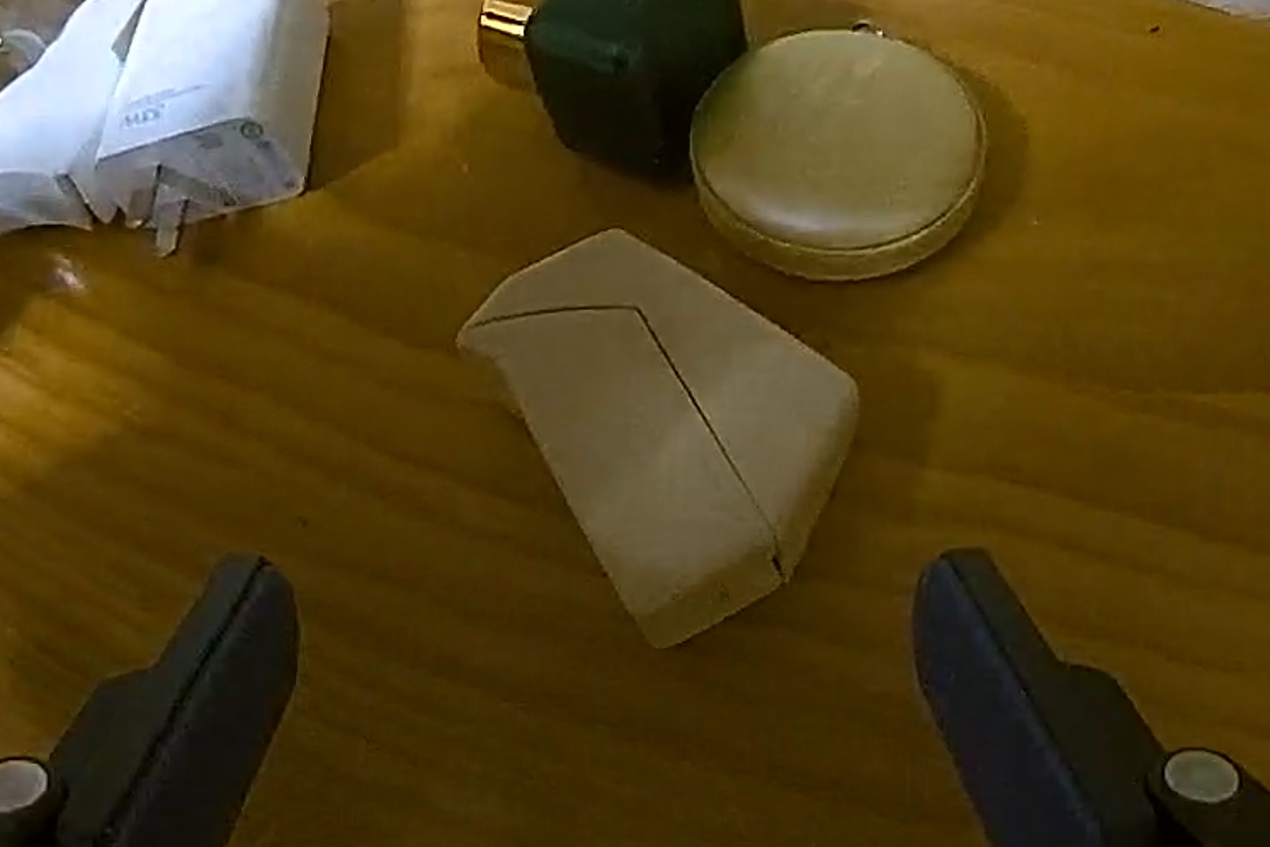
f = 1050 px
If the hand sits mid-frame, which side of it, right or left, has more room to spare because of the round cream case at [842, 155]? left
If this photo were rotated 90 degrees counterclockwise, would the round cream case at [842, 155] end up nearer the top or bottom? top
